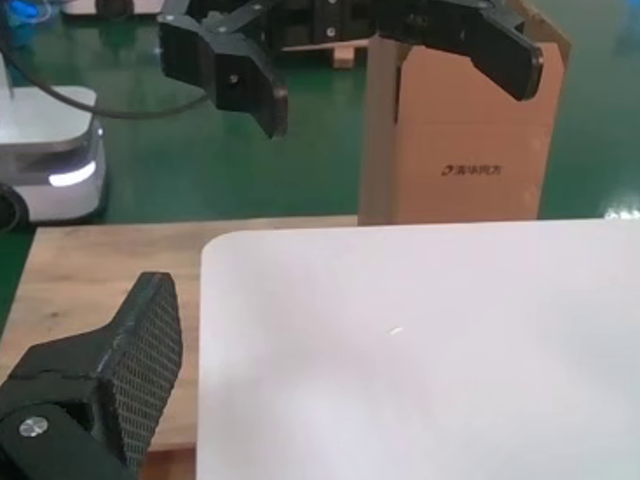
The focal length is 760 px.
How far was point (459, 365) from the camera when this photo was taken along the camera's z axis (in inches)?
27.01

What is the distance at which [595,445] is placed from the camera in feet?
1.986

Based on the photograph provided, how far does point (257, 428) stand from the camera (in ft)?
2.043

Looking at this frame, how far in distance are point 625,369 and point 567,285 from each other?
125mm

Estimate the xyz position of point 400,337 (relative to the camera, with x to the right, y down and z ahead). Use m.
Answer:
(0.077, 0.092, 0.716)

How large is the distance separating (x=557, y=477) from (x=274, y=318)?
11.69 inches

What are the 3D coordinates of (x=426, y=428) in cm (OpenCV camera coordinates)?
(8.9, 15.6, 62.4)

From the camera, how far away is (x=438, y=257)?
822 millimetres

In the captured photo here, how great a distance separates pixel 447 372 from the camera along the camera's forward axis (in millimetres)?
678

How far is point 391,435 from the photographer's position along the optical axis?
2.025 ft

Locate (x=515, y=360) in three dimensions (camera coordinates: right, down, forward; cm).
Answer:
(18.1, 11.1, 68.9)

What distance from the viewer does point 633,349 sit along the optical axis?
0.702 m

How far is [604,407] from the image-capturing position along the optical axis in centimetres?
64.2

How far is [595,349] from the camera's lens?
701mm
